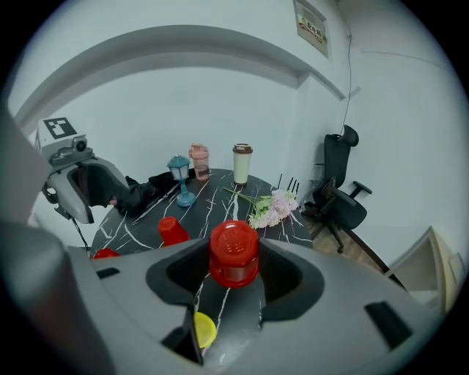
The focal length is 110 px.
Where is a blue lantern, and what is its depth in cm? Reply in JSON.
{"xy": [178, 164], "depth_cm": 32.1}
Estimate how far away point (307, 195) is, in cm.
125.5
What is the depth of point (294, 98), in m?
0.677
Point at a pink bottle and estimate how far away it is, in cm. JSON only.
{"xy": [198, 151], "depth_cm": 50.2}
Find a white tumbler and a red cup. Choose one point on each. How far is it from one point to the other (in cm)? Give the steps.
White tumbler: at (242, 150), depth ≈ 44.1 cm
Red cup: at (233, 240), depth ≈ 10.6 cm
Difference across the image ≈ 20.5 cm
Depth difference = 44.1 − 10.6 = 33.5 cm
Distance = √(difference across the image² + depth difference²) = √(20.5² + 33.5²) = 39.3 cm
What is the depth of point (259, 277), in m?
0.207
